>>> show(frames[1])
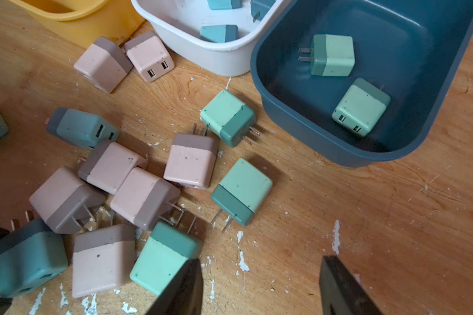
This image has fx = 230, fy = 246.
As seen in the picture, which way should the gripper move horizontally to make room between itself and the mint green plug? left
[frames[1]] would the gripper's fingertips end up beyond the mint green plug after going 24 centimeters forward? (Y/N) Y
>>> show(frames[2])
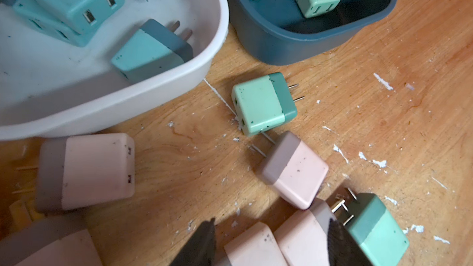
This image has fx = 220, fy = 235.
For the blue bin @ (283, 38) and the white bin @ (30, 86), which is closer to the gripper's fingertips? the blue bin
